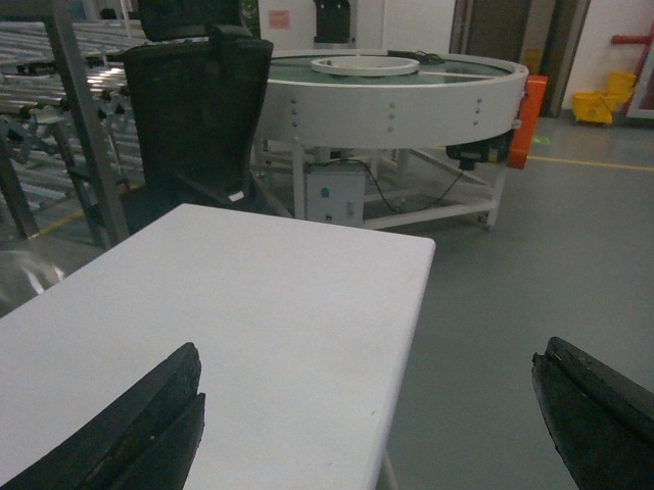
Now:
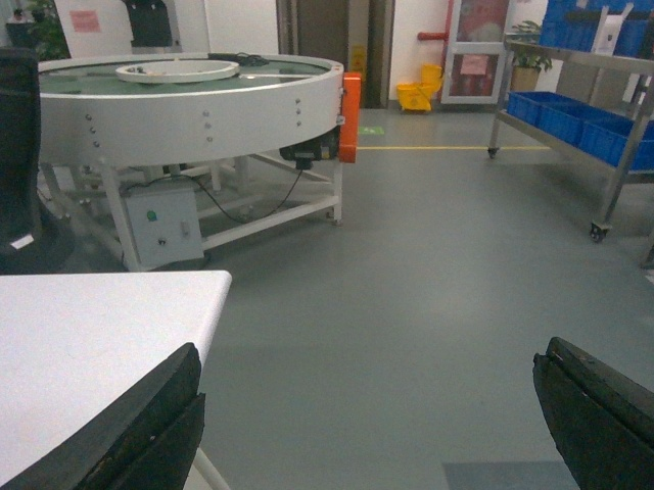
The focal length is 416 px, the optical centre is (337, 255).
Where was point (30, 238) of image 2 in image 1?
[241, 194]
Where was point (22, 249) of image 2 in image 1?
[235, 202]
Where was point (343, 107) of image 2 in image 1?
[522, 111]
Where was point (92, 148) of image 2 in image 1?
[291, 127]
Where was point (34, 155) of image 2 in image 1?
[254, 128]
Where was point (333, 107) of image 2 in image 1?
[512, 110]
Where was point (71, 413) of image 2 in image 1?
[325, 319]
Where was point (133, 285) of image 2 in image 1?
[355, 237]
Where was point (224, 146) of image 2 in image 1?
[402, 137]
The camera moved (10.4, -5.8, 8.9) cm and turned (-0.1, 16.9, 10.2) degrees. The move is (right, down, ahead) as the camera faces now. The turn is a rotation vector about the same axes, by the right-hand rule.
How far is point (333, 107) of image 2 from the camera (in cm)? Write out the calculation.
In image 1: (512, 110)
Lens distortion: small
Without the rotation = (512, 110) rotated by (0.1, -16.9, -10.2) degrees = (355, 102)
Disparity in x = 355 - 333 = 22 px
Pixels from centre = 355 - 337 = 18 px
Depth = (focal length * move right - pixels from centre * move ahead) / disparity = (416 * 10.4 - 18 * 8.9) / 22 = (4326.4 - 160.2) / 22 = 4166.2 / 22 = 189.4 cm
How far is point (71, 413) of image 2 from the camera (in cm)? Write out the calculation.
In image 1: (325, 319)
Lens distortion: small
Without the rotation = (325, 319) rotated by (0.1, -16.9, -10.2) degrees = (211, 334)
Disparity in x = 211 - 71 = 140 px
Pixels from centre = 211 - 337 = -126 px
Depth = (focal length * move right - pixels from centre * move ahead) / disparity = (416 * 10.4 - (-126) * 8.9) / 140 = (4326.4 - (-1121.4)) / 140 = 5447.8 / 140 = 38.9 cm
